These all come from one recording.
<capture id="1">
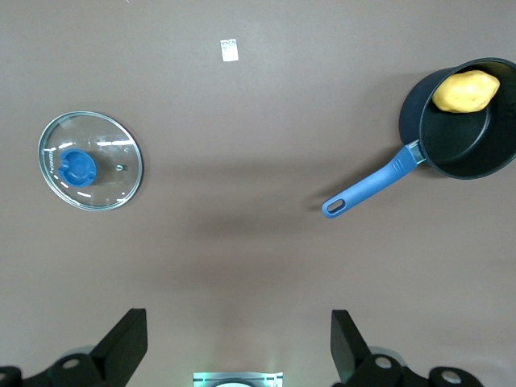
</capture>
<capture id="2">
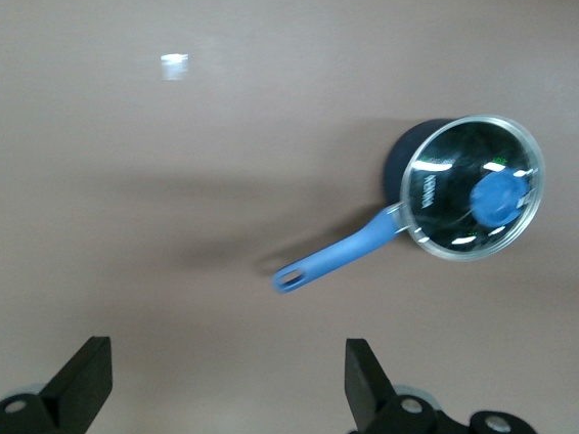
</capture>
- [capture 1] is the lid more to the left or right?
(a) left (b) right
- (a)
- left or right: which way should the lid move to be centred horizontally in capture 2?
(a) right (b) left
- (b)
